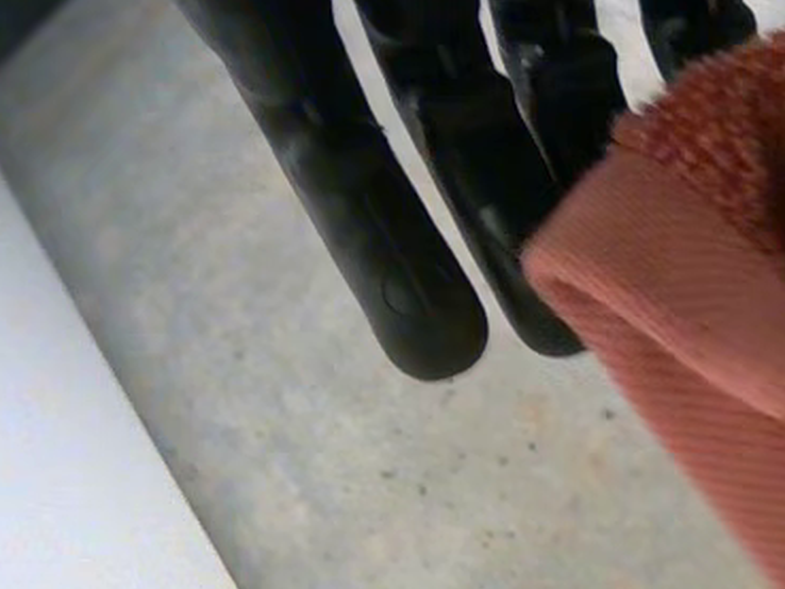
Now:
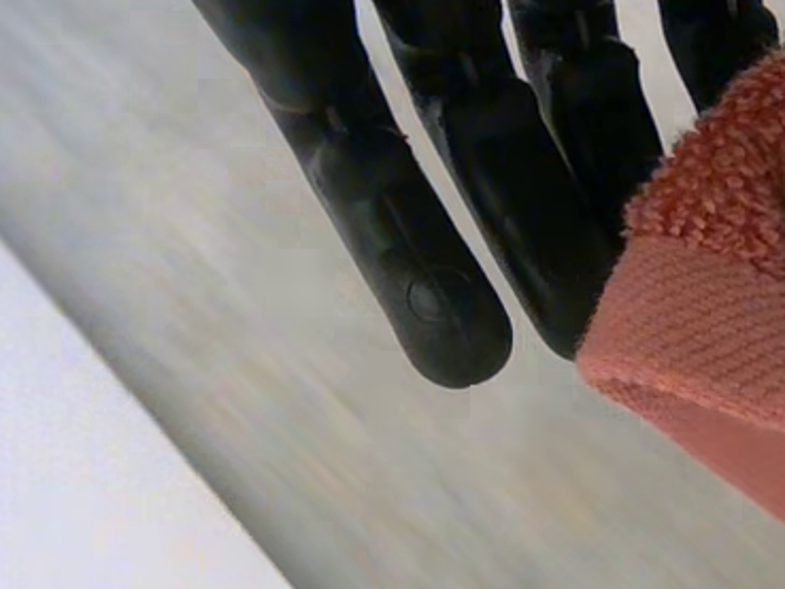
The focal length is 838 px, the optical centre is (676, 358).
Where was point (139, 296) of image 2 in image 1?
out of view
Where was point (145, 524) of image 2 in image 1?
out of view
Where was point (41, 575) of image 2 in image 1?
out of view
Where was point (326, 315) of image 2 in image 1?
out of view
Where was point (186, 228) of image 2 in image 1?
out of view
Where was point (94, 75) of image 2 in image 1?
[350, 439]
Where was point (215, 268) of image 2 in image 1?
out of view
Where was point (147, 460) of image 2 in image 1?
out of view
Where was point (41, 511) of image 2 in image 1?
out of view
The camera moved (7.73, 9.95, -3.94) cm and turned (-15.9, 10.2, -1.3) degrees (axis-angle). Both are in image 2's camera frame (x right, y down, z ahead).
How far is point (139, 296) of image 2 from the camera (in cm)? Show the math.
In image 1: out of view, so can't triangulate
Estimated depth: about 61.3 cm
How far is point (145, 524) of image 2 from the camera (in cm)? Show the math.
In image 1: out of view, so can't triangulate
Estimated depth: about 56.7 cm
